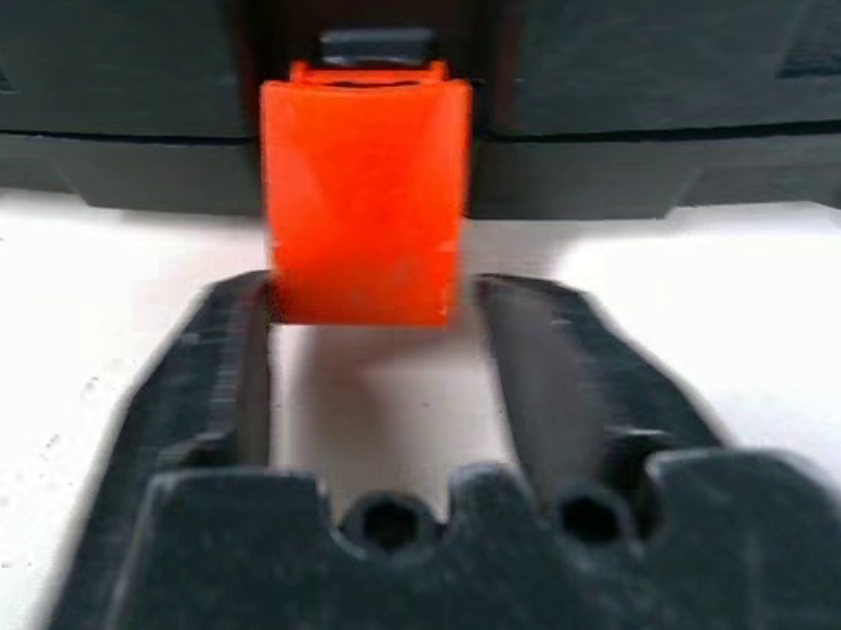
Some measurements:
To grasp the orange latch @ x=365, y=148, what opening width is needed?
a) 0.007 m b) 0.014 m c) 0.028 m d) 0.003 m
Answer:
c)
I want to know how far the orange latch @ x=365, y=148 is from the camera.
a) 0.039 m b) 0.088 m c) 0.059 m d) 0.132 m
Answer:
b)
